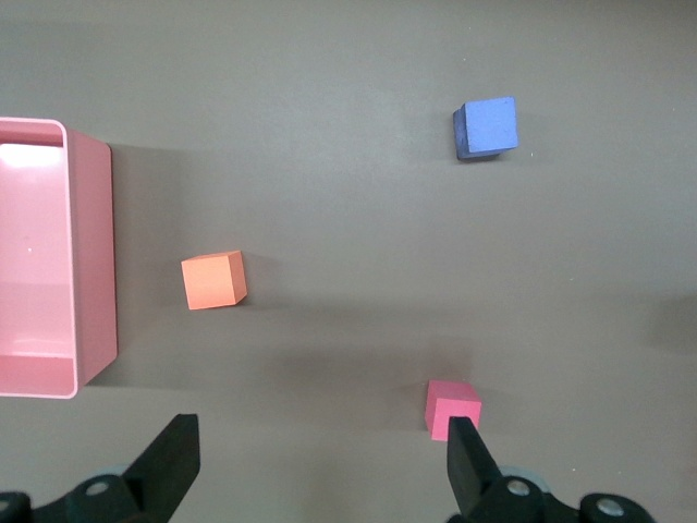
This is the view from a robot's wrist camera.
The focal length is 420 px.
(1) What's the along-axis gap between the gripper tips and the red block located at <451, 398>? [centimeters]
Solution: 37.5
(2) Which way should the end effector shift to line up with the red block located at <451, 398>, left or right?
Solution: right
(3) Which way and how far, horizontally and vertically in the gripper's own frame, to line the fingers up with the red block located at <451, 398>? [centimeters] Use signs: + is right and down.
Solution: 13.9, 14.3
